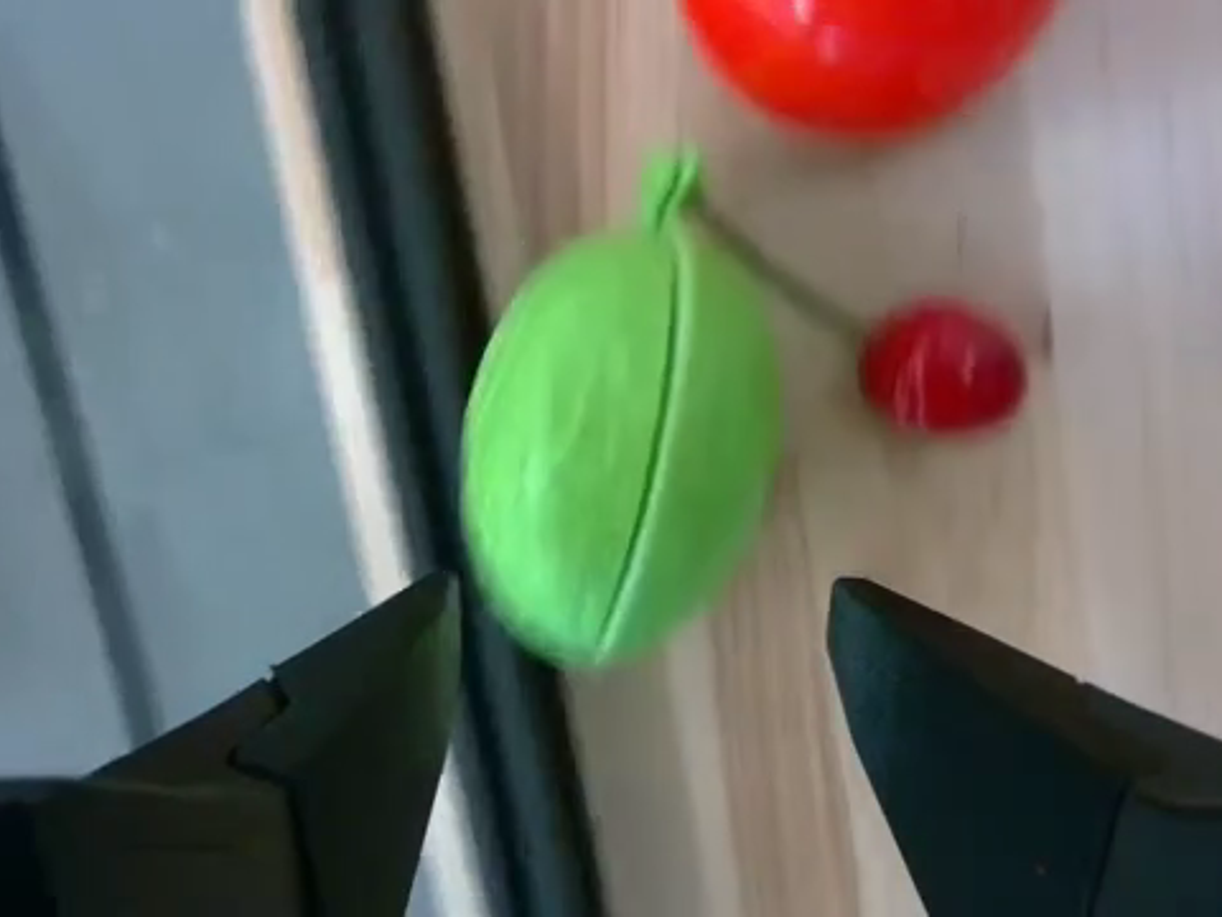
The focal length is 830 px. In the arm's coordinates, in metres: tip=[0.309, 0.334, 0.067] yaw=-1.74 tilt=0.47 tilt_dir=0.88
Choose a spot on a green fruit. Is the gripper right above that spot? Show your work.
Green fruit: pixel (625, 439)
Where the gripper would land: (673, 589)
Gap right in the picture ≈ -0.006 m
Gap up in the picture ≈ 0.022 m
Picture right, in the arm's axes = (cos(yaw), sin(yaw)) = (cos(-1.74), sin(-1.74)) = (-0.168, -0.986)
Picture up, in the arm's axes = (-sin(yaw), cos(yaw)) = (0.986, -0.168)
Move = gap right * picture right + gap up * picture up = -0.006 * (-0.168, -0.986) + 0.022 * (0.986, -0.168) = (0.023, 0.002) m
New position = tip + move = (0.309, 0.334) + (0.023, 0.002) = (0.332, 0.336) m
Distance to move = sqrt(0.023^2 + 0.002^2) = 0.023 m
Lined up (within 0.02 m)? 0.023 >= 0.02, so no
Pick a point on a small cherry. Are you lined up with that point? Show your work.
Small cherry: pixel (943, 365)
Where the gripper would land: (673, 589)
Gap right in the picture ≈ 0.035 m
Gap up in the picture ≈ 0.032 m
Picture right, in the arm's axes = (cos(yaw), sin(yaw)) = (cos(-1.74), sin(-1.74)) = (-0.168, -0.986)
Picture up, in the arm's axes = (-sin(yaw), cos(yaw)) = (0.986, -0.168)
Move = gap right * picture right + gap up * picture up = 0.035 * (-0.168, -0.986) + 0.032 * (0.986, -0.168) = (0.026, -0.040) m
New position = tip + move = (0.309, 0.334) + (0.026, -0.040) = (0.335, 0.294) m
Distance to move = sqrt(0.026^2 + (-0.040)^2) = 0.048 m
Lined up (within 0.02 m)? 0.048 >= 0.02, so no
